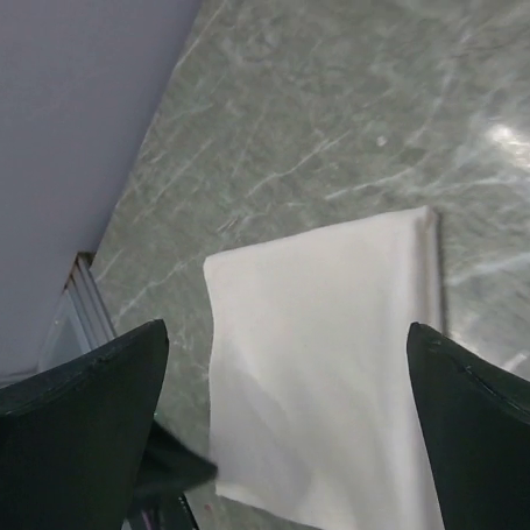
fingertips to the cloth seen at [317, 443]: 0.259 m.
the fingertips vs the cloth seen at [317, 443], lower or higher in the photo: Higher.
